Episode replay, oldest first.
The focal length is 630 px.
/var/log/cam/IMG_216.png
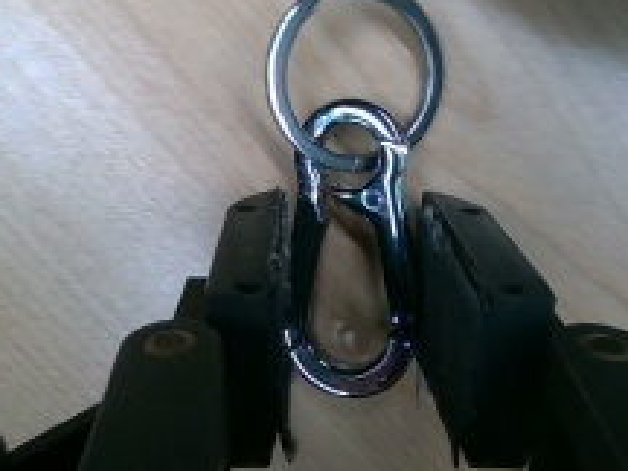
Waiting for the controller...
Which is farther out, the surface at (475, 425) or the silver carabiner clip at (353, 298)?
the silver carabiner clip at (353, 298)
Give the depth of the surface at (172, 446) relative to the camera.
2.2 inches
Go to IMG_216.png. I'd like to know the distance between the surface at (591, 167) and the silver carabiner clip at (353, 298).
1.9 inches
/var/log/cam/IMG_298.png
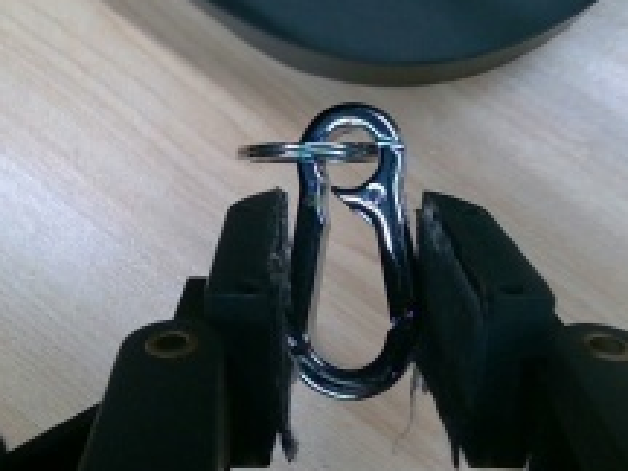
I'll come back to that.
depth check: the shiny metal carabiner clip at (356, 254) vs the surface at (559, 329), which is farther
the shiny metal carabiner clip at (356, 254)
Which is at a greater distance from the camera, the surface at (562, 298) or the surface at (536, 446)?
the surface at (562, 298)
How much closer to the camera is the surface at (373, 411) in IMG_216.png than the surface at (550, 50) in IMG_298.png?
2.3 inches
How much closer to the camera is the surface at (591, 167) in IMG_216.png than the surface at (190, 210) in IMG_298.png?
3.0 inches
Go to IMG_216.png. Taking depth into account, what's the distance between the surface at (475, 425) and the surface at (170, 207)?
2.5 inches
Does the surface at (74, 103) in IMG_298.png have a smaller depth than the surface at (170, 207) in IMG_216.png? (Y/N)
N
